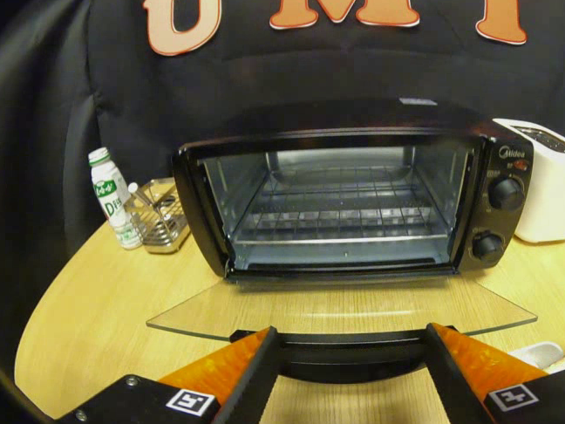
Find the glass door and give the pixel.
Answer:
[340, 310]

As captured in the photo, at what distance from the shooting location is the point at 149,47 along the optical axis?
0.60 metres

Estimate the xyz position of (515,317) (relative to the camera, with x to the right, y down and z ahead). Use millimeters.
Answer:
(233, 128, 202)

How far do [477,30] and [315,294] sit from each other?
27.85 inches

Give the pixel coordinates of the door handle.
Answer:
(353, 353)

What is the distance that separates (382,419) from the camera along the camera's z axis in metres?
0.16

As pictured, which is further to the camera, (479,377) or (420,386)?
(420,386)

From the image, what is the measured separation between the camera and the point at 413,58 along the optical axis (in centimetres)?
49.4

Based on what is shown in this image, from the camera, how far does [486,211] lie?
8.20 inches

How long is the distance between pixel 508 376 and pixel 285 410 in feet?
0.60

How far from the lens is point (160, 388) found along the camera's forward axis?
0.243 ft

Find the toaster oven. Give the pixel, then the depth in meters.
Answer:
(349, 205), 0.370 meters

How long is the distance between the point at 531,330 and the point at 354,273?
20.6 cm

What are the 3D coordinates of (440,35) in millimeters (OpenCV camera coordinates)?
(316, -459, 442)

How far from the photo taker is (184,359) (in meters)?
0.24

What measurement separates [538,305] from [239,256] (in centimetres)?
34.1

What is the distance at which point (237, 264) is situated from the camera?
0.30 metres

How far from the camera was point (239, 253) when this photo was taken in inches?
12.00

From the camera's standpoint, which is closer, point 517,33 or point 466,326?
point 466,326

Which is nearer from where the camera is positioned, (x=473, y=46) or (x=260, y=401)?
(x=260, y=401)
